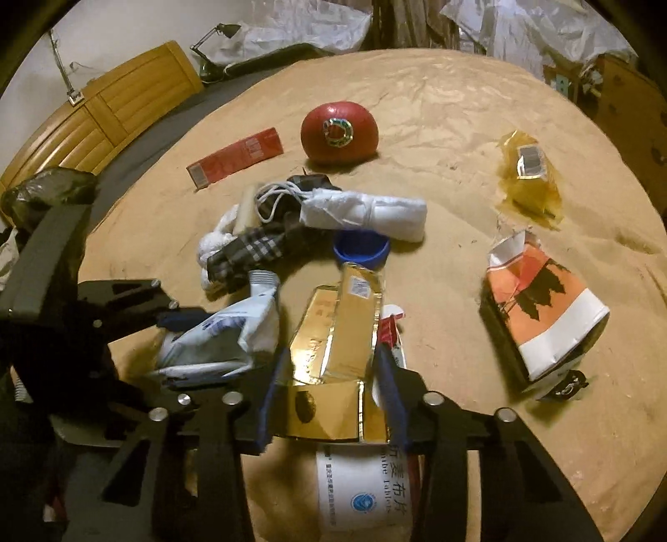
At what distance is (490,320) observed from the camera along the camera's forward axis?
5.31 inches

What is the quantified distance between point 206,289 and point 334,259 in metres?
0.104

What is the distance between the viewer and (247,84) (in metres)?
0.835

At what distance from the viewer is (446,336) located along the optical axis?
13.8 cm

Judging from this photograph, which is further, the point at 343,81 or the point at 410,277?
the point at 343,81

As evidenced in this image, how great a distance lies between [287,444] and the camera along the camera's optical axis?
12.3 cm

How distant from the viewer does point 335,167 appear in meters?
0.245

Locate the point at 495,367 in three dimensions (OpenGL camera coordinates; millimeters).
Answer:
(94, -49, -120)

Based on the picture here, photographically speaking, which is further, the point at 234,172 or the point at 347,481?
the point at 234,172

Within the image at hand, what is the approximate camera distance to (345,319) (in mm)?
130

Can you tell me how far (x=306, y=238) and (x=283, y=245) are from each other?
1.7 cm

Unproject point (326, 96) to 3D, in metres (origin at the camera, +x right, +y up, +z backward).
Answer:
(-0.014, 0.387, -0.429)

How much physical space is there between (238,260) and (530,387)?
0.196 m

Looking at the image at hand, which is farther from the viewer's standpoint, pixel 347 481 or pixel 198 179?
pixel 198 179

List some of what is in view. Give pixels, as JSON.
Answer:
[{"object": "flattened gold foil carton", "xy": [333, 346]}]

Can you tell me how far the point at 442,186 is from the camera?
0.202 metres

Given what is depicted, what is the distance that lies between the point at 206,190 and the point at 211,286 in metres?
0.184

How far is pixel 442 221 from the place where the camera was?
0.183 meters
